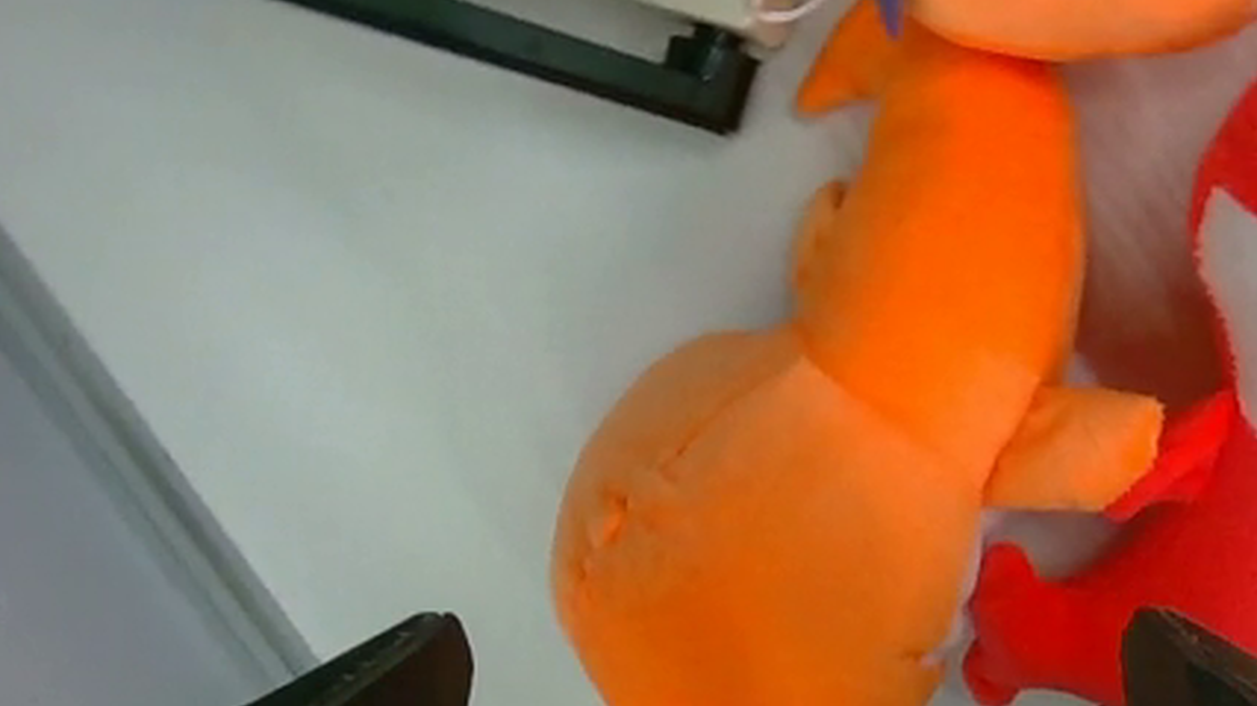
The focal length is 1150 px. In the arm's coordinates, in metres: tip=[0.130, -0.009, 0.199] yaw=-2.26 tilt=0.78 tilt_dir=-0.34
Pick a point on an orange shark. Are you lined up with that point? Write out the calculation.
Orange shark: pixel (811, 495)
Spot straight below the gripper: (966, 507)
Gap right in the picture ≈ -0.029 m
Gap up in the picture ≈ 0.004 m
Picture right, in the arm's axes = (cos(yaw), sin(yaw)) = (cos(-2.26), sin(-2.26)) = (-0.636, -0.772)
Picture up, in the arm's axes = (-sin(yaw), cos(yaw)) = (0.772, -0.636)
Move = gap right × picture right + gap up × picture up = -0.029 × (-0.636, -0.772) + 0.004 × (0.772, -0.636) = (0.022, 0.020) m
Goal = tip + move = (0.130, -0.009) + (0.022, 0.020) = (0.152, 0.011) m
Length of the move = √(0.022² + 0.020²) = 0.030 m
Lined up (within 0.02 m)? 0.030 ≥ 0.02, so no
